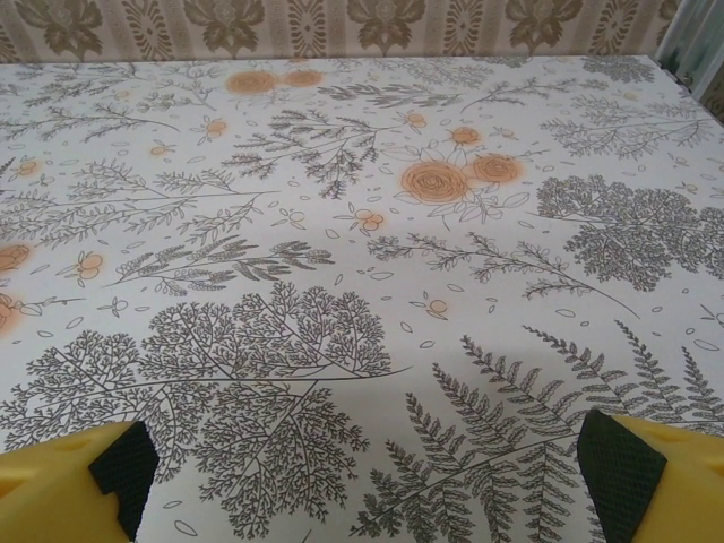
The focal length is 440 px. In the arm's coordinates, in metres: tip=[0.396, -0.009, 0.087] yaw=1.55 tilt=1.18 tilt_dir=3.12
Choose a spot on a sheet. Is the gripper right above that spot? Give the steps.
Sheet: pixel (363, 283)
Spot straight below the gripper: (370, 525)
Offset right in the picture ≈ 0.000 m
Offset up in the picture ≈ 0.104 m
Picture right, in the arm's axes = (cos(yaw), sin(yaw)) = (cos(1.55), sin(1.55)) = (0.021, 1.000)
Picture up, in the arm's axes = (-sin(yaw), cos(yaw)) = (-1.000, 0.021)
Move = offset right · picture right + offset up · picture up = 0.000 · (0.021, 1.000) + 0.104 · (-1.000, 0.021) = (-0.104, 0.002) m
Target = tip + move = (0.396, -0.009) + (-0.104, 0.002) = (0.292, -0.007) m
Length of the move = √((-0.104)² + 0.002²) = 0.104 m
Lined up (within 0.02 m)? 0.104 ≥ 0.02, so no
